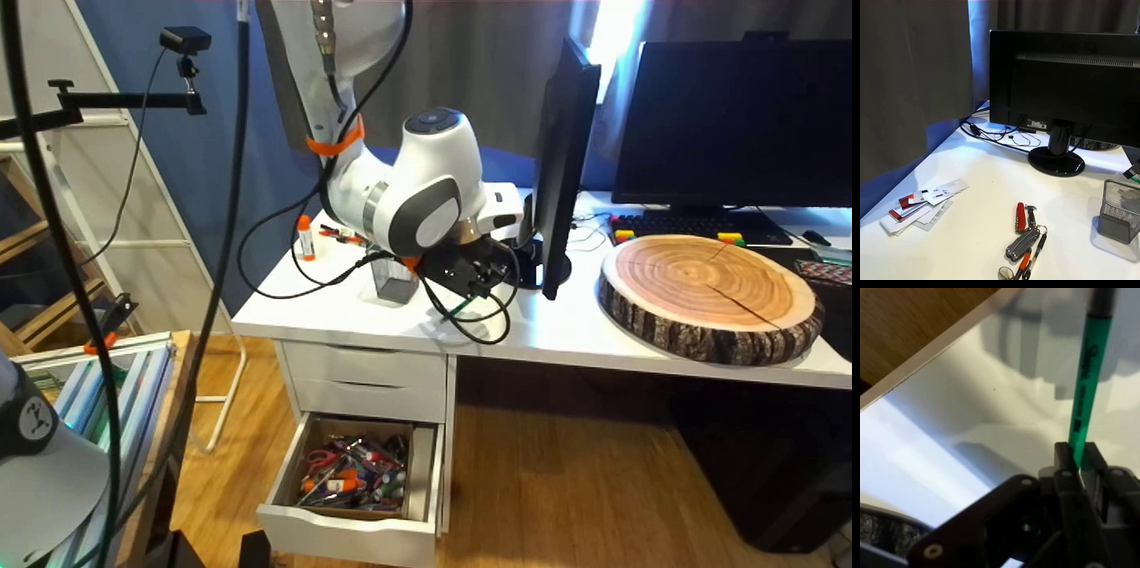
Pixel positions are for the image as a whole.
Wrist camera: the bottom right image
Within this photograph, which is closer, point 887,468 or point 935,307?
point 887,468

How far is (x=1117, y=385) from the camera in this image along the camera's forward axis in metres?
0.200

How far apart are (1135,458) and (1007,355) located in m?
0.161

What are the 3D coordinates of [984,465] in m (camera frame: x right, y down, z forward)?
(-0.014, 0.035, 0.268)

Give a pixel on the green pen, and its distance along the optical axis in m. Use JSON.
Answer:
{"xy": [1089, 373], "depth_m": 0.116}

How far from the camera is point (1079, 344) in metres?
0.177

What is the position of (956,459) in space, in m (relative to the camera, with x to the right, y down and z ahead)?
(-0.039, 0.029, 0.262)

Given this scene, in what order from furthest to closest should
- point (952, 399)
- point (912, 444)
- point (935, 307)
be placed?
point (935, 307) → point (912, 444) → point (952, 399)

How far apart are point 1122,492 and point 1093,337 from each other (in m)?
0.060

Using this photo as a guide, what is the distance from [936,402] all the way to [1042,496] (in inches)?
4.83

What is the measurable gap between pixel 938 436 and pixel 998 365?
0.086 metres

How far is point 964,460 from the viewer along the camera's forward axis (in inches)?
10.36

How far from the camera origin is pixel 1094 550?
0.237 ft

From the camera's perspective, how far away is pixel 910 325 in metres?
0.950

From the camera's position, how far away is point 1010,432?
236 mm

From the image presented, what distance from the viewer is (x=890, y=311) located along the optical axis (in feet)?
3.017

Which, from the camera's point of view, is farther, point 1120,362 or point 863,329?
point 863,329

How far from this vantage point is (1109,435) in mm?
237
